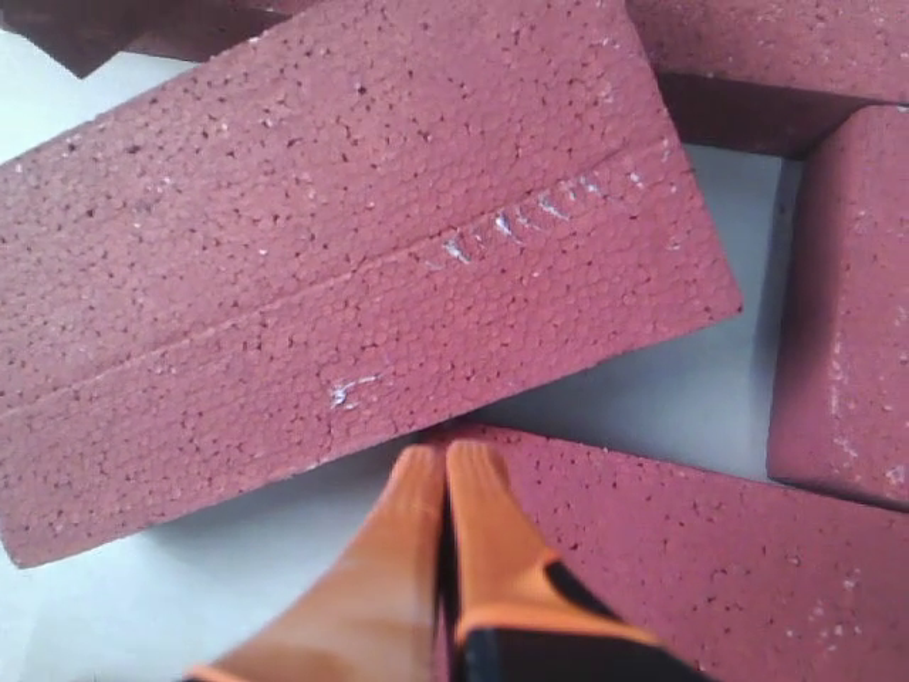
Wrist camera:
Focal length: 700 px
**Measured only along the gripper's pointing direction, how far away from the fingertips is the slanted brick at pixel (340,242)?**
87 mm from the fingertips.

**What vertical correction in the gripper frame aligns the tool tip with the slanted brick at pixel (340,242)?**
Move the gripper 22 mm up.

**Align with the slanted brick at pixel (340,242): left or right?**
That's left.

